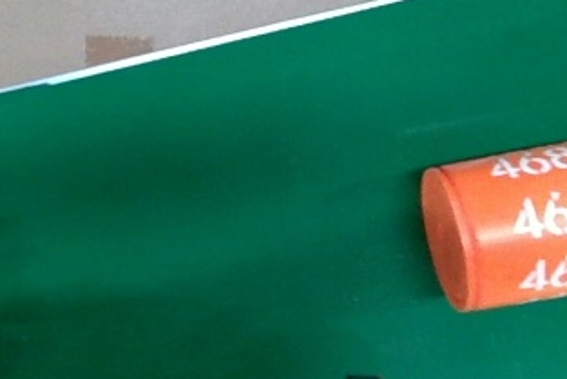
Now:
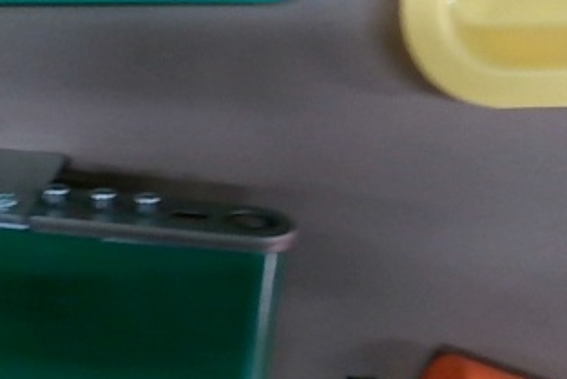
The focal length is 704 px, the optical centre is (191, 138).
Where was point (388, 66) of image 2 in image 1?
out of view
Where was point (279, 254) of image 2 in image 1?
out of view
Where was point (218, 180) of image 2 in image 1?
out of view
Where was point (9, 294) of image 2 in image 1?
out of view
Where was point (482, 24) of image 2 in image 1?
out of view
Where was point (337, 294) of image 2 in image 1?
out of view
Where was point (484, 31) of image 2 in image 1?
out of view
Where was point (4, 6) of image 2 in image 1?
out of view
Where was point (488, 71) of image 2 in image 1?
out of view
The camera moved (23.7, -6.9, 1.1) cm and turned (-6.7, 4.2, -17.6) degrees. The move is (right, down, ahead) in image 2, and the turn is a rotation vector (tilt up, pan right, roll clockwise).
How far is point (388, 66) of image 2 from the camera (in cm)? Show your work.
Match in image 1: out of view, so can't triangulate
Estimated depth ≈ 26.6 cm
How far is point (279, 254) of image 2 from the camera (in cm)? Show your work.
Match in image 1: out of view, so can't triangulate
Estimated depth ≈ 22.0 cm
